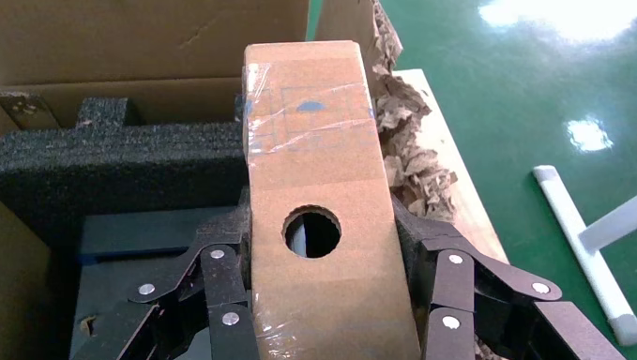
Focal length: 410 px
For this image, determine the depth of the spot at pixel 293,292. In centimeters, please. 12.6 centimeters.
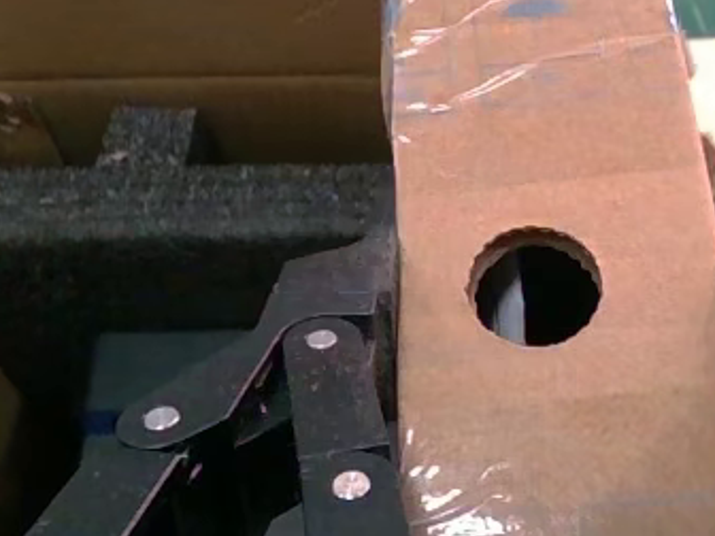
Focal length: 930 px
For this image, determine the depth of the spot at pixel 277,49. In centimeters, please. 42.5 centimeters.
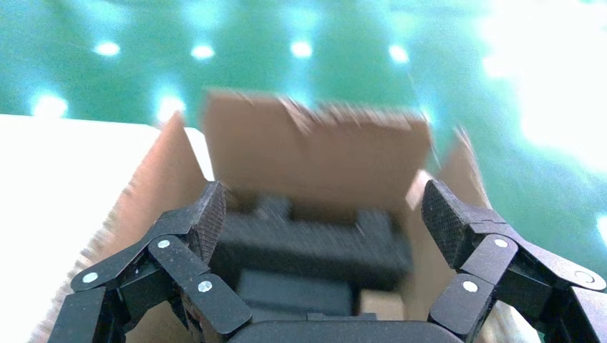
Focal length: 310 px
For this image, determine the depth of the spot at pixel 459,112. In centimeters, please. 147.2 centimeters.
